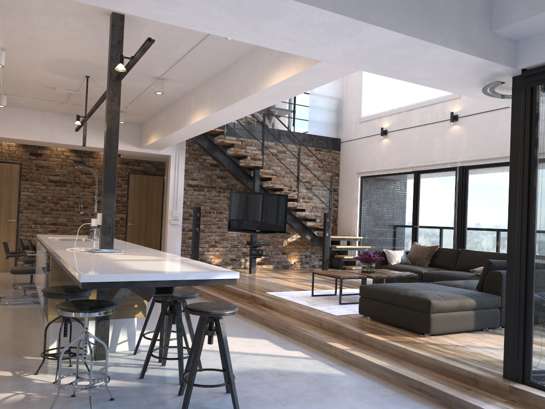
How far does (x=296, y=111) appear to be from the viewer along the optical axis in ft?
34.0

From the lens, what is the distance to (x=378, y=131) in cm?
972

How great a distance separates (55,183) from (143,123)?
253cm

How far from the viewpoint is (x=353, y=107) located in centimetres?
1047

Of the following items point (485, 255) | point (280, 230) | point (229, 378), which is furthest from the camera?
point (280, 230)

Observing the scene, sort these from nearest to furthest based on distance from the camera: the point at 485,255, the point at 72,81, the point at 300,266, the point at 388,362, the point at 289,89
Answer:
the point at 388,362, the point at 289,89, the point at 72,81, the point at 485,255, the point at 300,266

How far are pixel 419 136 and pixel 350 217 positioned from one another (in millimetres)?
2466

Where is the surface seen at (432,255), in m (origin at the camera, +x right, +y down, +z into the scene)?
(2.57, 0.70, 7.58)

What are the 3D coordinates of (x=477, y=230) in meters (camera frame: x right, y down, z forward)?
(3.32, 0.31, 7.66)

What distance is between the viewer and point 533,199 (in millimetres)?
3091

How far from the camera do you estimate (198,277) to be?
2.49 metres

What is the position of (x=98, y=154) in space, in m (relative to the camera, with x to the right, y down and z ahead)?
(-3.67, -1.21, 9.92)

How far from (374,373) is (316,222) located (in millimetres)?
6821

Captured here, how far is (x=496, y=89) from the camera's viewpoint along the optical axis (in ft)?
11.6

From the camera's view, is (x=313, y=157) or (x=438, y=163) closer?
(x=438, y=163)

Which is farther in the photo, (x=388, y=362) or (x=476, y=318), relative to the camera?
(x=476, y=318)

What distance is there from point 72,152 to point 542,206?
892 centimetres

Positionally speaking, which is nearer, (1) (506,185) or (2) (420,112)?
(1) (506,185)

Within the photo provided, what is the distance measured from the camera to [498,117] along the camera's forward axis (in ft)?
24.0

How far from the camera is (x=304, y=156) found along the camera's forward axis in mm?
9198

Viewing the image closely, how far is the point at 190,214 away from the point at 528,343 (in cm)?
688

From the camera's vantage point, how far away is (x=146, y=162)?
10416 mm

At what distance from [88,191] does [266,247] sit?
390 centimetres
